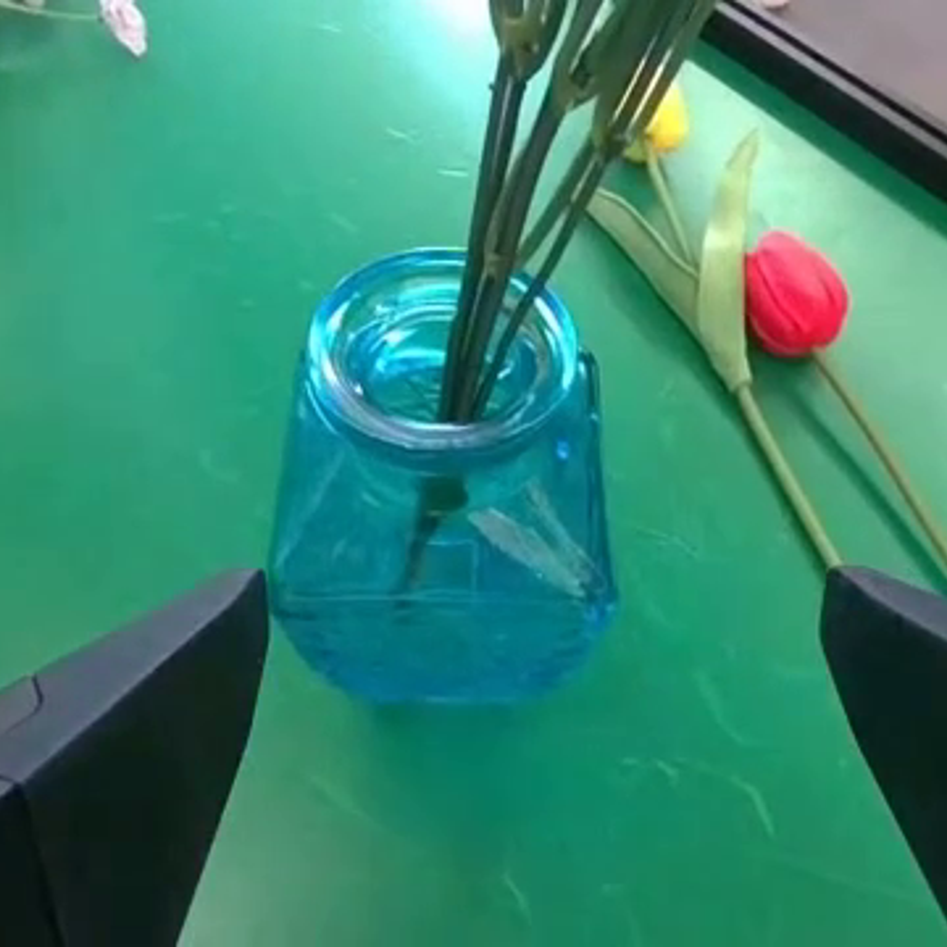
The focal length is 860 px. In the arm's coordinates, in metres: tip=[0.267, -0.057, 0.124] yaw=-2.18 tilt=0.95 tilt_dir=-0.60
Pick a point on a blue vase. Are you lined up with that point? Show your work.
Blue vase: at (445, 606)
Going straight down, the gripper lands at: (528, 826)
Error right in the picture ≈ -0.018 m
Error up in the picture ≈ 0.023 m
Picture right, in the arm's axes = (cos(yaw), sin(yaw)) = (cos(-2.18), sin(-2.18)) = (-0.572, -0.820)
Picture up, in the arm's axes = (-sin(yaw), cos(yaw)) = (0.820, -0.572)
Move = error right * picture right + error up * picture up = -0.018 * (-0.572, -0.820) + 0.023 * (0.820, -0.572) = (0.029, 0.002) m
Goal = tip + move = (0.267, -0.057) + (0.029, 0.002) = (0.296, -0.055) m
Length of the move = sqrt(0.029^2 + 0.002^2) = 0.029 m
Lined up (within 0.02 m)? 0.029 >= 0.02, so no
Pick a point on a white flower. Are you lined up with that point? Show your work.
White flower: at (130, 40)
Going straight down, the gripper lands at: (528, 826)
Error right in the picture ≈ -0.180 m
Error up in the picture ≈ 0.342 m
Picture right, in the arm's axes = (cos(yaw), sin(yaw)) = (cos(-2.18), sin(-2.18)) = (-0.572, -0.820)
Picture up, in the arm's axes = (-sin(yaw), cos(yaw)) = (0.820, -0.572)
Move = error right * picture right + error up * picture up = -0.180 * (-0.572, -0.820) + 0.342 * (0.820, -0.572) = (0.383, -0.048) m
Goal = tip + move = (0.267, -0.057) + (0.383, -0.048) = (0.650, -0.105) m
Length of the move = sqrt(0.383^2 + (-0.048)^2) = 0.386 m
Lined up (within 0.02 m)? 0.386 >= 0.02, so no
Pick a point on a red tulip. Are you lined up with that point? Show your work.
Red tulip: at (795, 288)
Going straight down, the gripper lands at: (528, 826)
Error right in the picture ≈ 0.097 m
Error up in the picture ≈ 0.174 m
Picture right, in the arm's axes = (cos(yaw), sin(yaw)) = (cos(-2.18), sin(-2.18)) = (-0.572, -0.820)
Picture up, in the arm's axes = (-sin(yaw), cos(yaw)) = (0.820, -0.572)
Move = error right * picture right + error up * picture up = 0.097 * (-0.572, -0.820) + 0.174 * (0.820, -0.572) = (0.087, -0.179) m
Goal = tip + move = (0.267, -0.057) + (0.087, -0.179) = (0.354, -0.236) m
Length of the move = sqrt(0.087^2 + (-0.179)^2) = 0.199 m
Lined up (within 0.02 m)? 0.199 >= 0.02, so no
